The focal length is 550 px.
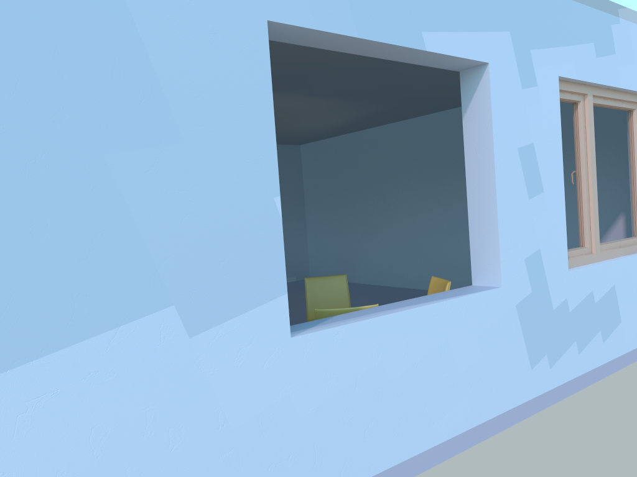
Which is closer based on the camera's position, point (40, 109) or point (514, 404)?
point (40, 109)

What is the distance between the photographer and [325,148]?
380 inches

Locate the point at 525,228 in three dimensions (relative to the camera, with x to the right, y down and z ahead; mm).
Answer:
(1239, -61, 3295)

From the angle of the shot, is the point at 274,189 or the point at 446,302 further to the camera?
the point at 446,302

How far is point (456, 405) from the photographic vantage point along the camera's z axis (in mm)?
2872

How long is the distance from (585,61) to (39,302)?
3.67 meters

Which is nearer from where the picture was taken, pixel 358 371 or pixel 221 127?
pixel 221 127

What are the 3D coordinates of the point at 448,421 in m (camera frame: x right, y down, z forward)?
(0.67, 0.94, 2.83)

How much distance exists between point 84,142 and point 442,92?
5321 millimetres

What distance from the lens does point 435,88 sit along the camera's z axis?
6.13m

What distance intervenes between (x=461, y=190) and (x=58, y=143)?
6.25m

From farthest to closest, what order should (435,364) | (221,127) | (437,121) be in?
(437,121) > (435,364) > (221,127)

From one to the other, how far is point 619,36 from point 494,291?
95.2 inches

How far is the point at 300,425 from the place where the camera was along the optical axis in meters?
2.25

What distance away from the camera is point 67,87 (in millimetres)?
1707

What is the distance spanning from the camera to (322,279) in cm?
444

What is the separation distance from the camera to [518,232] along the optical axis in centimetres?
325

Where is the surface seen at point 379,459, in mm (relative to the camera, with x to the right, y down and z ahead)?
(280, 1012, 2524)

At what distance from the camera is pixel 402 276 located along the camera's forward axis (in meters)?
8.30

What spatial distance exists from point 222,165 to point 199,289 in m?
0.46

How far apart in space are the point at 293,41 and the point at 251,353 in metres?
1.37

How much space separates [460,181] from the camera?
24.1 ft

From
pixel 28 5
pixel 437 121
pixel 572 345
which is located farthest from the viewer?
pixel 437 121
